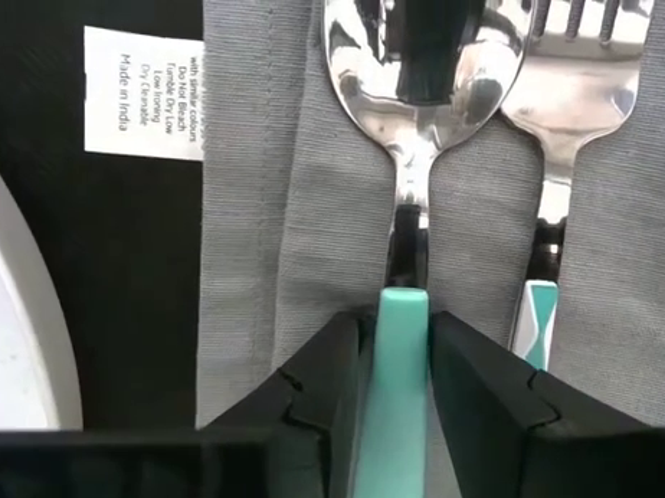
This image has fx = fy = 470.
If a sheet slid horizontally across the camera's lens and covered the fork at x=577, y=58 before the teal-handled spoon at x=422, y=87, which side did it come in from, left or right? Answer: right
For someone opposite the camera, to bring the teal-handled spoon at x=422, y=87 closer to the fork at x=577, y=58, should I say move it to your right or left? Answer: left
